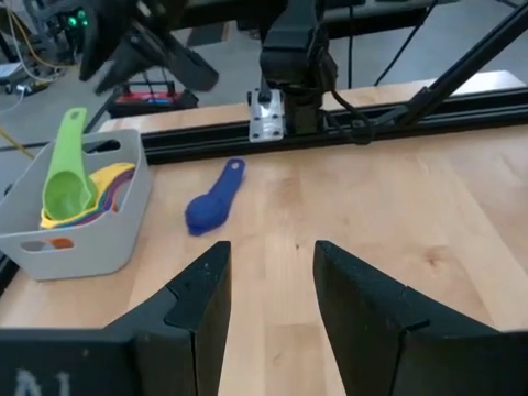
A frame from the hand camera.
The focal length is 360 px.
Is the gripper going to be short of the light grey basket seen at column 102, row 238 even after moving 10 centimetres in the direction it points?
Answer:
Yes
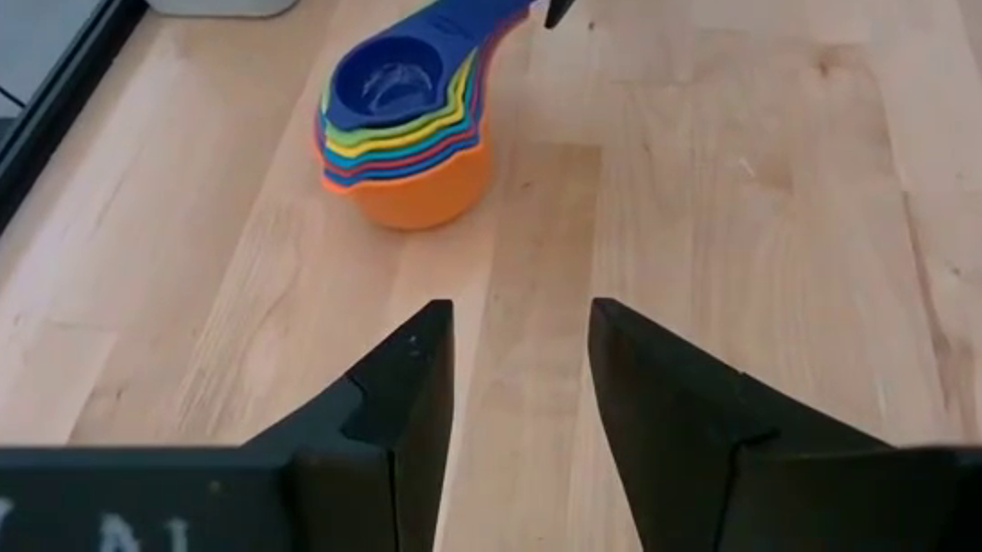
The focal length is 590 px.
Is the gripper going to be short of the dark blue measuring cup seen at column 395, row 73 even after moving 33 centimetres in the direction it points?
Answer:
No
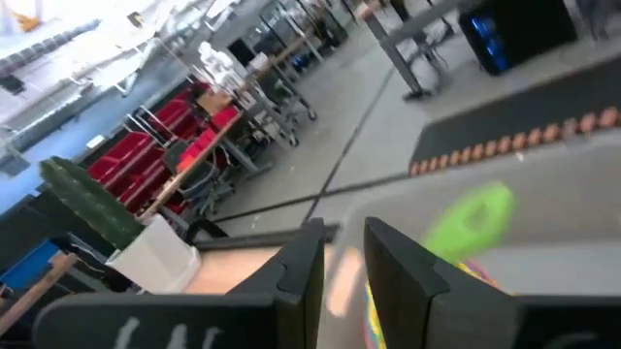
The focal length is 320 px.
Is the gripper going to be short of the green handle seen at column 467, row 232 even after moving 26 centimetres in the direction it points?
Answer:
No
